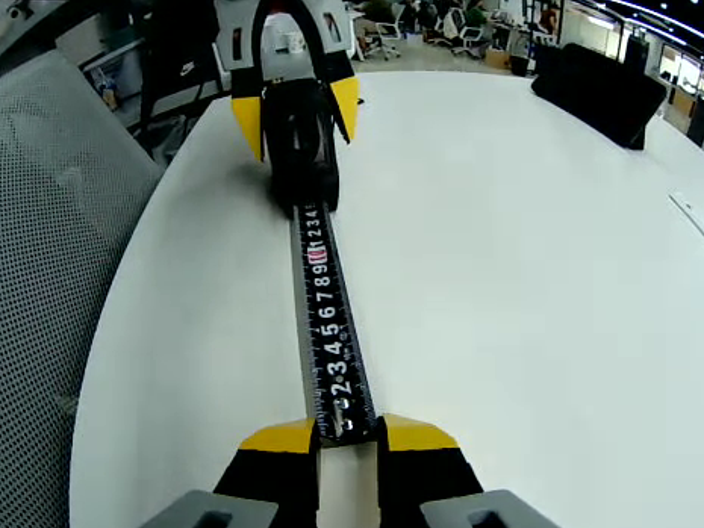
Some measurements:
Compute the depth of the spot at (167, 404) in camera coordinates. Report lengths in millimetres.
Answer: 130
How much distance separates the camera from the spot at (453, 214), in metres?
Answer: 0.219
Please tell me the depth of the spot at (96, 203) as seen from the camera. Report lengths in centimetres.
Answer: 21.0
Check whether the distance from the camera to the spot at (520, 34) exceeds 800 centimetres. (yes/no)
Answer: no
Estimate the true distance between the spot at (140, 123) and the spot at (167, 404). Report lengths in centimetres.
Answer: 112.1
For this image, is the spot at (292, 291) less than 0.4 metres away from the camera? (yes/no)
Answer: yes
